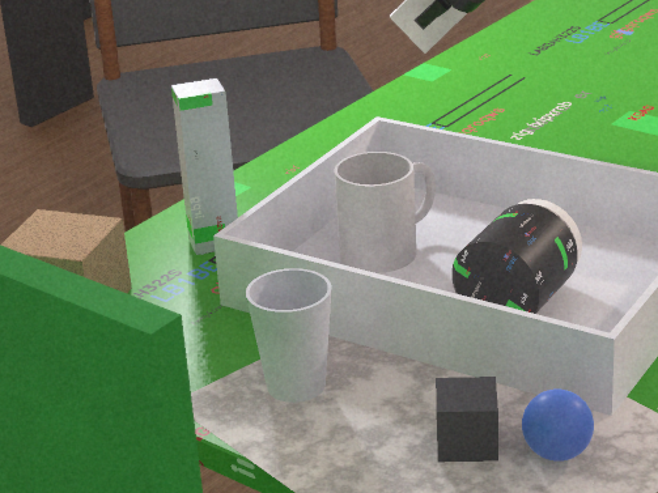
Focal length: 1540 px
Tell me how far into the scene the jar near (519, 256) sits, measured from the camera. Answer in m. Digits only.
1.35
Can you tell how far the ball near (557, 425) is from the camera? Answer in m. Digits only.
1.19
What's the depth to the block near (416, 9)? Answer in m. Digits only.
1.70
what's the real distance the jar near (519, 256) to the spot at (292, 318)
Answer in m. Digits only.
0.22
